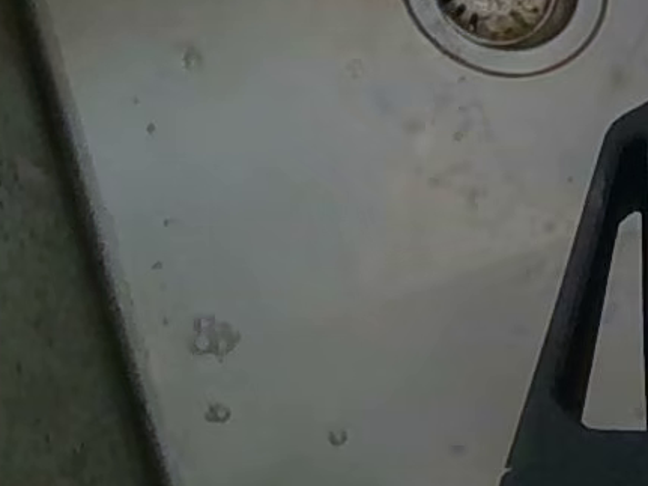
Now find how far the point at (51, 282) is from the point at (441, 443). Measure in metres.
0.191 metres.
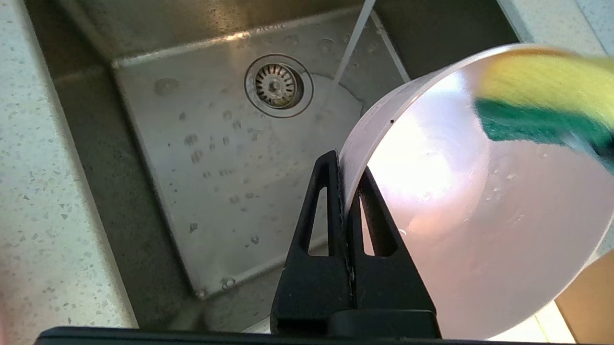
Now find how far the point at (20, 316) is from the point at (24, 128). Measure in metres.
0.132 metres.
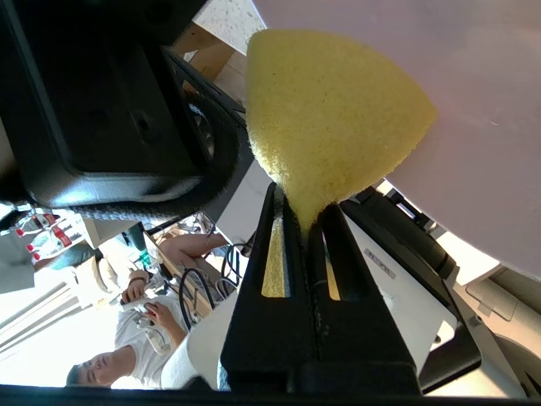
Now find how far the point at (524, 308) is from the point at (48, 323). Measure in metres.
4.778 metres.
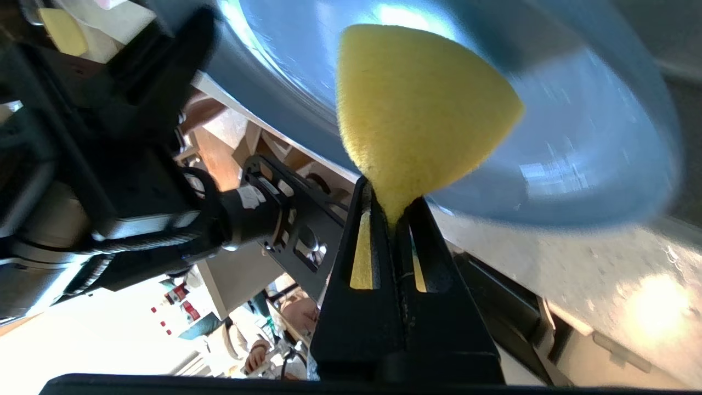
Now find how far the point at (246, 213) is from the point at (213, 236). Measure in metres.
0.055 metres.
